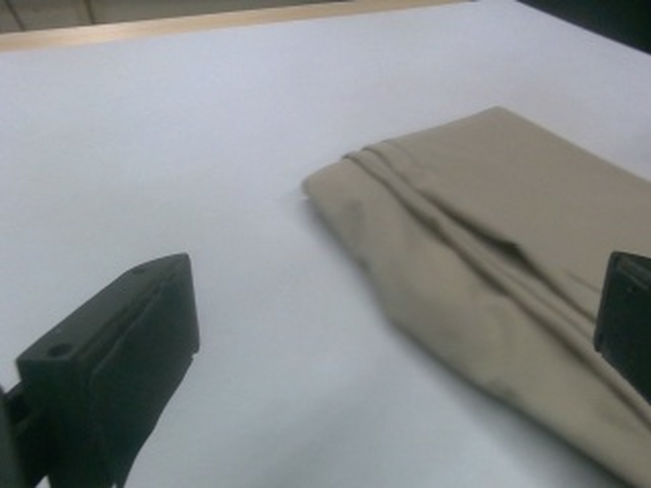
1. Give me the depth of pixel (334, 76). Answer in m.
0.364 m
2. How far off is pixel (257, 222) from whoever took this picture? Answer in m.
0.229 m
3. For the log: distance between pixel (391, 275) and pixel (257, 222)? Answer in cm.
7.4 cm
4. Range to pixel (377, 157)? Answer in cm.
27.9 cm
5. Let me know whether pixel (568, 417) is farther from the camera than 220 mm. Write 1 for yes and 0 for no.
0
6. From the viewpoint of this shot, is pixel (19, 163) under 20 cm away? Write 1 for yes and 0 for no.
0
